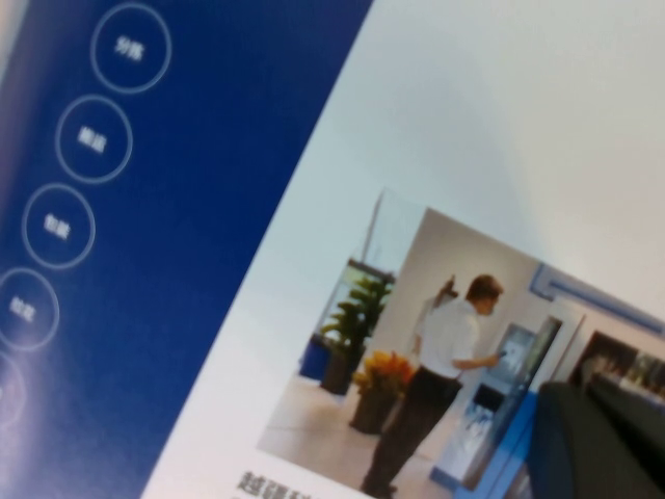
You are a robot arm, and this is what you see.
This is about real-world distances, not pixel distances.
Let me check the distance from the spot at (527, 375) to the spot at (539, 391).
About 0.5 cm apart.

quick q: the spot at (538, 96) under 6.3 cm from the cam? Yes or no?
no

How far away from the viewer does the spot at (527, 375) sit?
The camera is 12.2 cm from the spot at (527, 375).

How far apart, point to point, are the spot at (496, 365) and the spot at (567, 427)?
They're about 2.6 cm apart.

